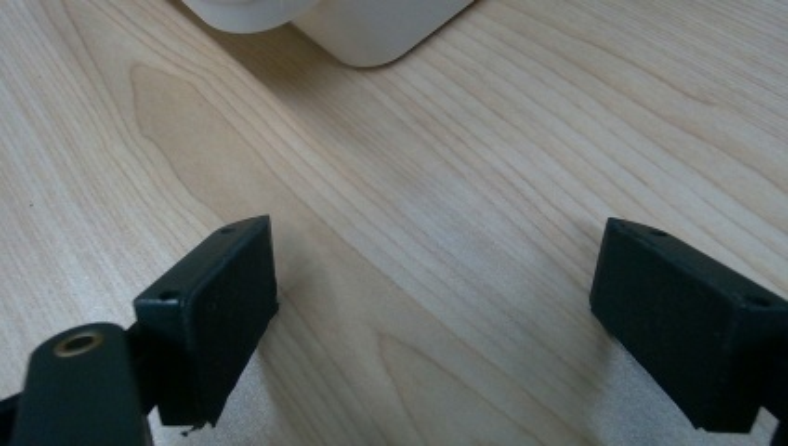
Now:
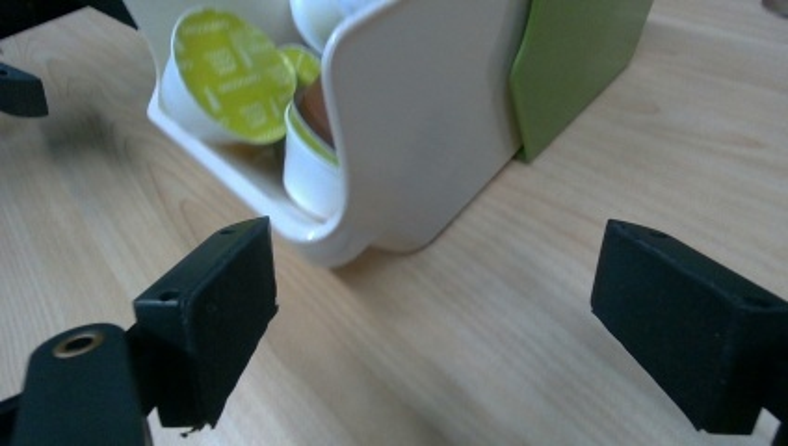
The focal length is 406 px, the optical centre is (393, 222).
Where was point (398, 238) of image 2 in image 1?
[357, 32]
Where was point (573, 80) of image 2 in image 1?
out of view
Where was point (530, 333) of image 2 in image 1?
[520, 173]
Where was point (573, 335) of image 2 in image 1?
[574, 179]
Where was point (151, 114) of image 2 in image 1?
out of view
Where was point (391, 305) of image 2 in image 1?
[341, 130]
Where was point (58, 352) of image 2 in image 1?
on the gripper
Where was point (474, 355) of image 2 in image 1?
[446, 194]
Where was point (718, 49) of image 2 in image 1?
out of view
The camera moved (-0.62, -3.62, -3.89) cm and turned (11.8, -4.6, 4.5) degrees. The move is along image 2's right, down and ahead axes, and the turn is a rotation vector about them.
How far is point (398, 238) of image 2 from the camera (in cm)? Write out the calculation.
Same point in image 1: (357, 32)
Lens distortion: small
With the camera's turn undone = (357, 32) rotated by (-11.8, 4.6, -4.5) degrees = (381, 129)
Parallax in y = 129 − 238 = -109 px
Pixels from centre = 129 − 222 = -93 px
Depth = (focal length × move down − pixels from centre × move ahead) ÷ parallax = (406 × (-3.62) − (-93) × (-3.89)) ÷ (-109) = (-1469.72 − 361.77) ÷ (-109) = -1831.49 ÷ (-109) = 16.8 cm
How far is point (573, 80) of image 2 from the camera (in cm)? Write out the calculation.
Same point in image 1: out of view, so can't triangulate
Depth ≈ 19.5 cm
